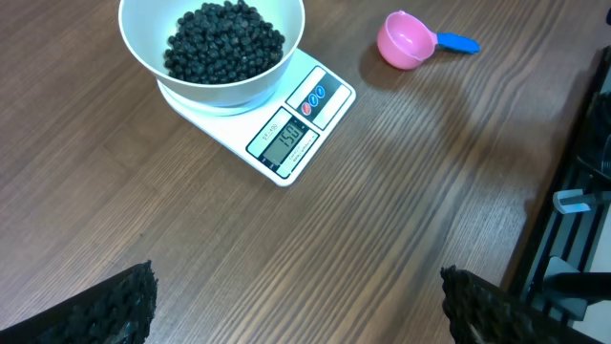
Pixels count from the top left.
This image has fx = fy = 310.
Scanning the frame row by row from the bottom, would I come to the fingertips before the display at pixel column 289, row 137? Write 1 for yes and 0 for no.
1
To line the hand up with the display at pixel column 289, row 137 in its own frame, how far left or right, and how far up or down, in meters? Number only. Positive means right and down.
-0.019, +0.043
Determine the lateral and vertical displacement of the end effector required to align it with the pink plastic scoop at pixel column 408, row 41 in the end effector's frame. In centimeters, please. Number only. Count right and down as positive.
+13.2, -4.9
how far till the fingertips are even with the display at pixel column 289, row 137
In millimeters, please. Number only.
254
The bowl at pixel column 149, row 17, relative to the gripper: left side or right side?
left
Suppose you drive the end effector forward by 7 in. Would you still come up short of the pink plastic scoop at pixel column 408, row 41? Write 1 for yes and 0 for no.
1
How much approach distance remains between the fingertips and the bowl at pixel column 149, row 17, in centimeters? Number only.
27.3
